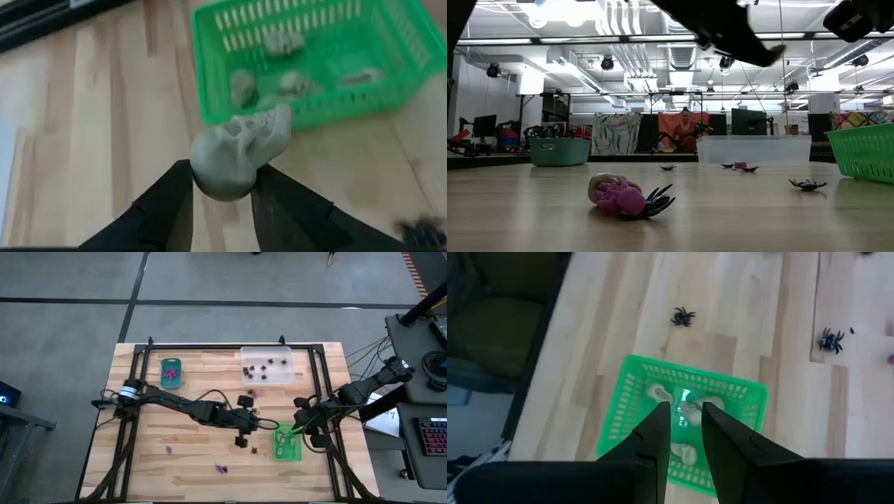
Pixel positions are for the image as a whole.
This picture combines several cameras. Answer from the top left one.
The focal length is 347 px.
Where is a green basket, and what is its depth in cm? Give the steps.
Position in the image: (402, 23)
Opposite edges: (197, 89), (430, 16)
Span in pixels = sqrt((430 - 197)^2 + (89 - 16)^2) = 244 px
Physical span ≈ 15.2 cm
Depth = focal length * physical span / span in pixels = 347 * 15.2 / 244 = 21.6 cm
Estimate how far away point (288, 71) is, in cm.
28.6
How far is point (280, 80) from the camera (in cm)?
27.2
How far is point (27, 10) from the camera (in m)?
0.45
